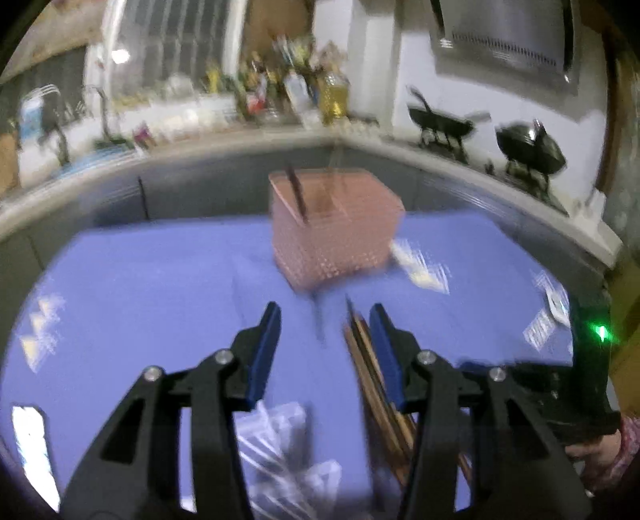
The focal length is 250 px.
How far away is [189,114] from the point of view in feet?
2.845

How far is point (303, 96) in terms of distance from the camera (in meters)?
1.023

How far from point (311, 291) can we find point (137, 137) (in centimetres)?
83.7

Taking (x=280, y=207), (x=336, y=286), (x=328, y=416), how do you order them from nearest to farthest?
(x=328, y=416), (x=280, y=207), (x=336, y=286)

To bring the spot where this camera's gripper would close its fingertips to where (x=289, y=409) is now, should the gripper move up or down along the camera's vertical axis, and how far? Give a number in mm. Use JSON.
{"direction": "down", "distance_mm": 100}

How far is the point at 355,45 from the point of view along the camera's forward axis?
100.2cm

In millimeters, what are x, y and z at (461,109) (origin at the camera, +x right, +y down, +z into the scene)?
(699, -734, 964)

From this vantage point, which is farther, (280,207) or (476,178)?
(476,178)

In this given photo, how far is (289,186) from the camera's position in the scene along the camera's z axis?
12.29 inches

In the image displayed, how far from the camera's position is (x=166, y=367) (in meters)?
0.186

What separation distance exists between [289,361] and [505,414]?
0.674 ft

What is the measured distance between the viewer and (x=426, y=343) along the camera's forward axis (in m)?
0.257

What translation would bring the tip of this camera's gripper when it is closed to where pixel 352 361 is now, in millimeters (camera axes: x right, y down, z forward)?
(29, 74, 102)

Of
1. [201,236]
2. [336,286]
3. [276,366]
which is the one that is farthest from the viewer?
[201,236]

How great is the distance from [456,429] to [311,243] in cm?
23.5

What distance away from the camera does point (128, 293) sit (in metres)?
0.246

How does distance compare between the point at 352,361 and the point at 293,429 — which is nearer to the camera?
the point at 293,429

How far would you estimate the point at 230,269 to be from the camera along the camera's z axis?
1.042 feet

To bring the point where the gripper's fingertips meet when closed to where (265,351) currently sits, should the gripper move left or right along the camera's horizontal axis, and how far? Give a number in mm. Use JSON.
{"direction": "left", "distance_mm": 22}

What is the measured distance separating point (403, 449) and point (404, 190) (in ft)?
2.665

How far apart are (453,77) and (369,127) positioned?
58.8cm

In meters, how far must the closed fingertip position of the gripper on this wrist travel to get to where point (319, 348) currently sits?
0.127

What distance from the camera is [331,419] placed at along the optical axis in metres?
0.179

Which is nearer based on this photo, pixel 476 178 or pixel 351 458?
pixel 351 458

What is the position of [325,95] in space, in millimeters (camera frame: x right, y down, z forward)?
(6, -755, 1014)

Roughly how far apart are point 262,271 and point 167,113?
101.3 cm

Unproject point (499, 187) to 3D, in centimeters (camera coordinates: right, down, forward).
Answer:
(52.4, -19.9, 58.7)
